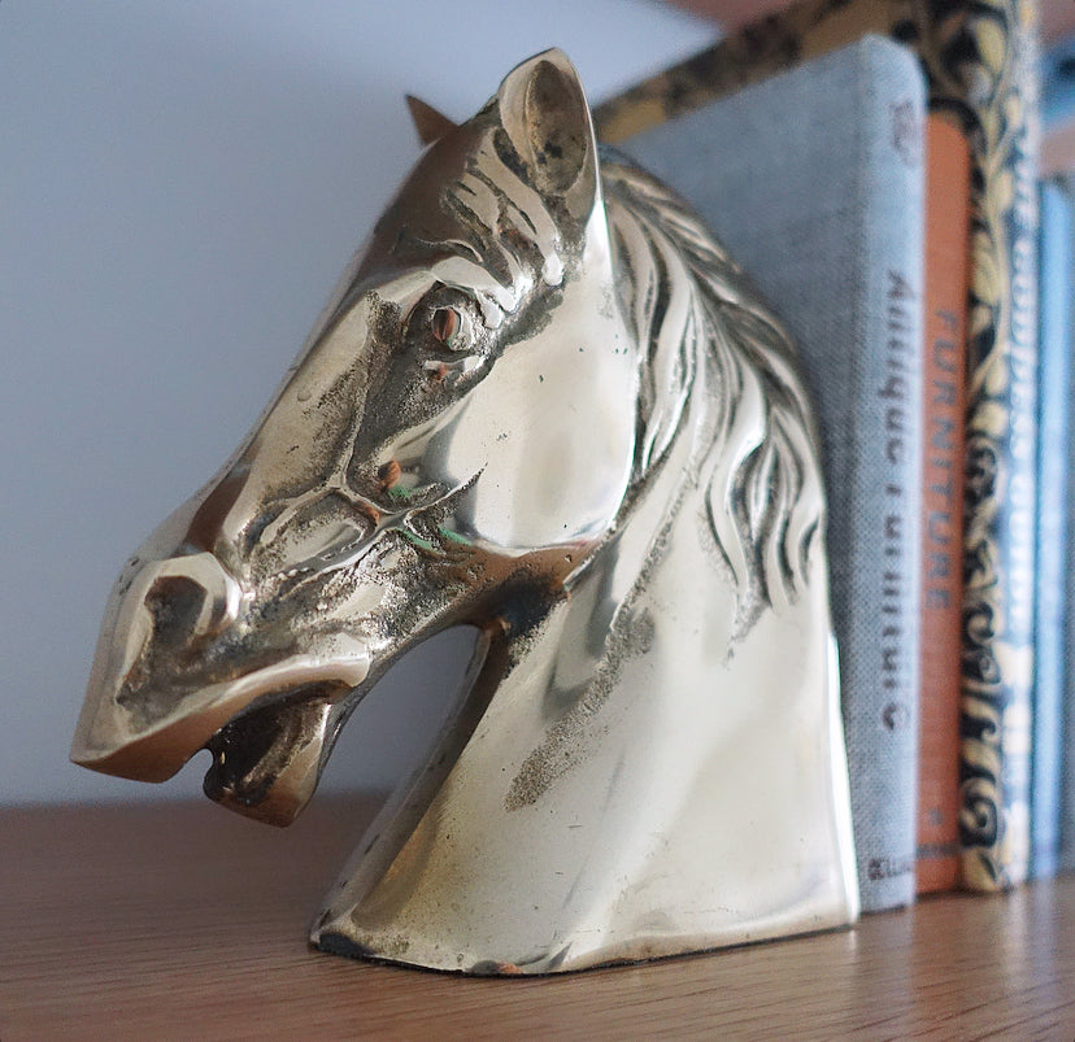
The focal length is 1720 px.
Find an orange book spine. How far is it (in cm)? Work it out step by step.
Position in the image: (944, 510)
Opposite edges: (938, 886), (944, 121)
Span in pixels = sqrt((944 - 938)^2 + (886 - 121)^2) = 765 px
True span ≈ 17.3 cm
Distance = focal length * true span / span in pixels = 1720 * 17.3 / 765 = 38.9 cm
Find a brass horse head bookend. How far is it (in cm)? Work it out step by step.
Position in the image: (539, 531)
Opposite edges: (500, 90), (539, 972)
Span in pixels = sqrt((539 - 500)^2 + (972 - 90)^2) = 883 px
True span ≈ 15.3 cm
Distance = focal length * true span / span in pixels = 1720 * 15.3 / 883 = 29.8 cm
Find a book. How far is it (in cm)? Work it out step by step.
Position in the image: (854, 367)
Opposite edges: (803, 69), (906, 899)
Span in pixels = sqrt((906 - 803)^2 + (899 - 69)^2) = 836 px
True span ≈ 17.9 cm
Distance = focal length * true span / span in pixels = 1720 * 17.9 / 836 = 36.8 cm
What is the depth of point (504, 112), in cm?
29.8
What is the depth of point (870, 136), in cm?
36.8
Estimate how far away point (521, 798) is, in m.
0.298
